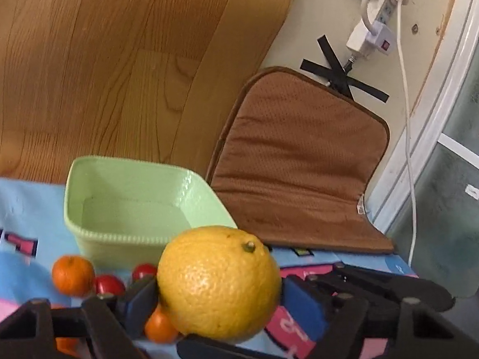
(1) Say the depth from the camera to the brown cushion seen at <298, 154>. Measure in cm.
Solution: Approx. 51.9 centimeters
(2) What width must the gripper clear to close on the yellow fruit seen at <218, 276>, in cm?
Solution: Approx. 5.6 centimeters
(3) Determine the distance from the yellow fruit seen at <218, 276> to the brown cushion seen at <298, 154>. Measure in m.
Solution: Approx. 0.436 meters
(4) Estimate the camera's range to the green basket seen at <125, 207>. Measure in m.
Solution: Approx. 0.376 meters
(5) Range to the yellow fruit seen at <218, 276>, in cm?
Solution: Approx. 12.1 centimeters
